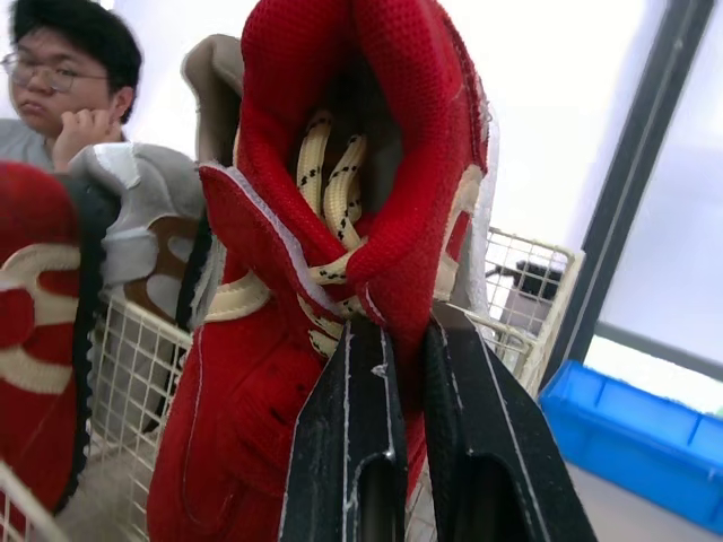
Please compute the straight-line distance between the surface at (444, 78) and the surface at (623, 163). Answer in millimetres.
Approximately 802 mm.
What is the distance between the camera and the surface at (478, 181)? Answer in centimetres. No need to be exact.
Approximately 10 cm.
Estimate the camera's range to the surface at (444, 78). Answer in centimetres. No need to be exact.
Approximately 7 cm.
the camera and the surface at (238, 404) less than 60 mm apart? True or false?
False.
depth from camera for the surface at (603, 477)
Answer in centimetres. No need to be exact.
Approximately 46 cm.
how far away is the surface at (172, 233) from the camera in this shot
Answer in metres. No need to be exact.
Approximately 0.23 m.
